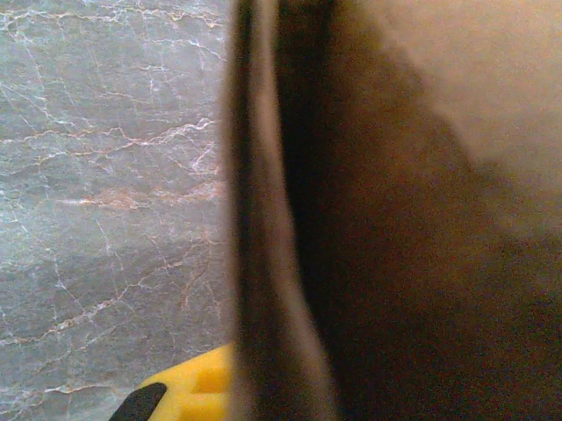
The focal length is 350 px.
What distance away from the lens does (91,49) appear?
0.570ft

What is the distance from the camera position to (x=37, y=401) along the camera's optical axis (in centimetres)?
13.6

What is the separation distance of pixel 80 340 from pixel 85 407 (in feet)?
0.091

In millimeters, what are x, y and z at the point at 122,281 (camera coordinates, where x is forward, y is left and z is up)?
(163, 73, -33)

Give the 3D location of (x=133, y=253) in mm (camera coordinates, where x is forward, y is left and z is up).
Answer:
(168, 70, -21)

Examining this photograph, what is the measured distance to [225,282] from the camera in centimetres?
19.3

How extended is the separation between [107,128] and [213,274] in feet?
0.306

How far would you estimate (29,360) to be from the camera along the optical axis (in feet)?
0.450

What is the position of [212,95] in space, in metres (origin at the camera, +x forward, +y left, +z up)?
(0.211, 0.039, 0.071)

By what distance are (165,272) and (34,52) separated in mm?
120

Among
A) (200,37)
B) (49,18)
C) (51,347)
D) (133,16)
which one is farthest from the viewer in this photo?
(200,37)

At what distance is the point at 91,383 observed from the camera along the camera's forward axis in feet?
0.485

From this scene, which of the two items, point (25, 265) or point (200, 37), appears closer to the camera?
point (25, 265)

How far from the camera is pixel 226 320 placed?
189 mm

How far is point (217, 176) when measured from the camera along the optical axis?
203 mm

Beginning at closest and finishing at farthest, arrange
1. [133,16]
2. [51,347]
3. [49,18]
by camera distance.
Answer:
1. [51,347]
2. [49,18]
3. [133,16]

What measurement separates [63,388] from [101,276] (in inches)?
1.84

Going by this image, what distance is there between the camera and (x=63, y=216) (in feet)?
0.503

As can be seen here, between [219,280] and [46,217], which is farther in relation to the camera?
[219,280]

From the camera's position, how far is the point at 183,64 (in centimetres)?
20.3

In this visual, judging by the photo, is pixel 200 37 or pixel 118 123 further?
pixel 200 37

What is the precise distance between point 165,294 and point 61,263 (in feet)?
0.160

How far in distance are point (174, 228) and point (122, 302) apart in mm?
44
